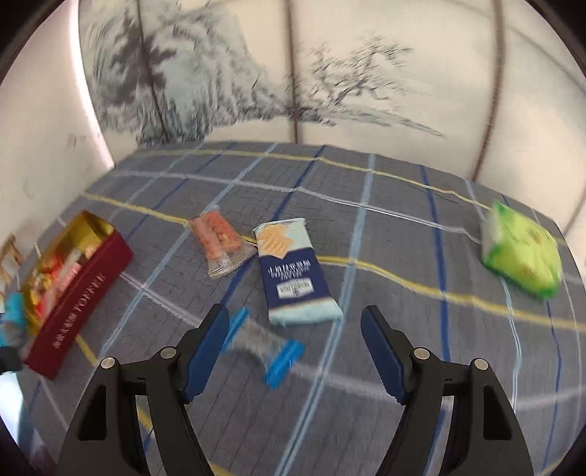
closer one (the spot at (478,219), the spot at (299,62)): The spot at (478,219).
the spot at (223,398) → the spot at (478,219) length: 40.9 cm.
the spot at (156,307) depth from viewpoint: 19.9 cm.
est. distance the spot at (156,307) to the spot at (299,62): 58.4 cm.
the spot at (124,136) distance from viewpoint: 68.9 cm.
distance between the spot at (382,356) and the spot at (352,409): 9.3 cm.
the spot at (223,398) distance from viewpoint: 14.1 cm.
sensor-to-spot at (352,409) distance: 13.2 cm.
